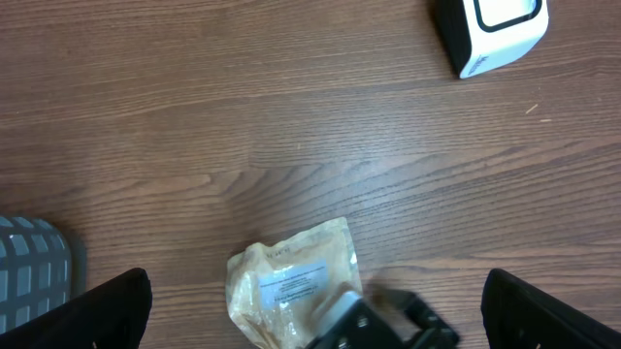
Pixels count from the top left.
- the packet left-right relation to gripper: left
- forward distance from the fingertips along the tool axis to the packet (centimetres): 17.6
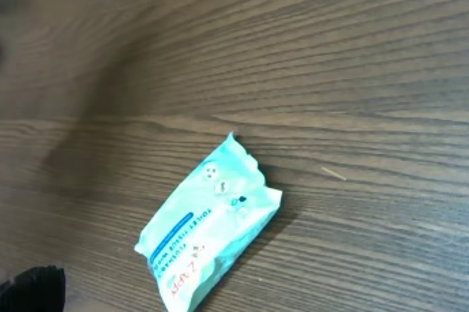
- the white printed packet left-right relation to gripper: left
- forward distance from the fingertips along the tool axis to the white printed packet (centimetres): 17.7
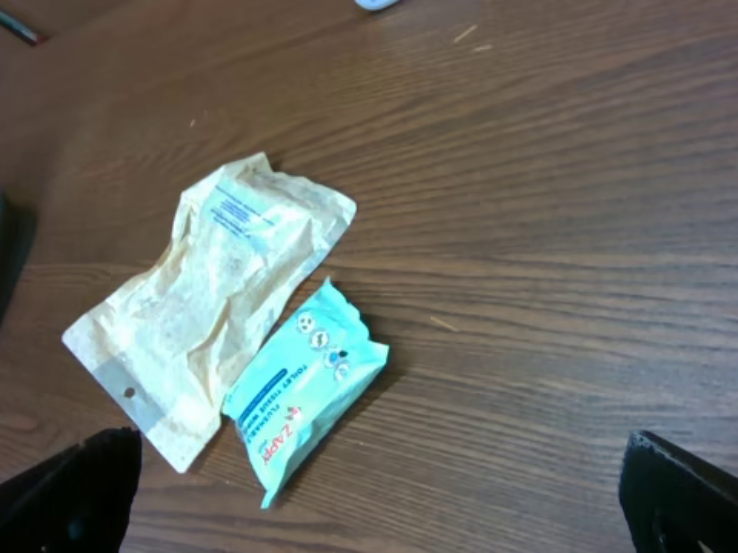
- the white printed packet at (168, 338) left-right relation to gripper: left
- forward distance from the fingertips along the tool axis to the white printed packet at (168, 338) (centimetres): 25.3
